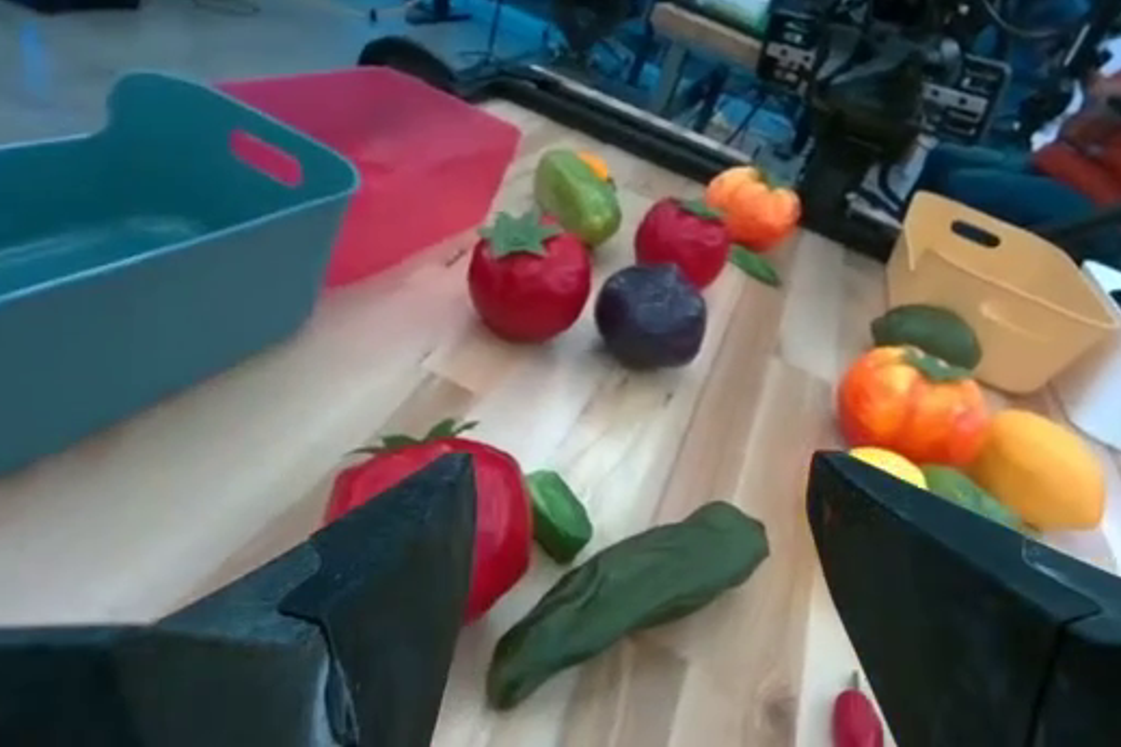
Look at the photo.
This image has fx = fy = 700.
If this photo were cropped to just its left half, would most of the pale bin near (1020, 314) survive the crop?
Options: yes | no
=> no
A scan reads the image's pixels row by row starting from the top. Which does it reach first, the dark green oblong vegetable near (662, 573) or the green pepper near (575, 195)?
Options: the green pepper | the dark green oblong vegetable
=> the green pepper
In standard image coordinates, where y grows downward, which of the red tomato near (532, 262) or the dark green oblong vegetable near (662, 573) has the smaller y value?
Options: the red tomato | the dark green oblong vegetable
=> the red tomato
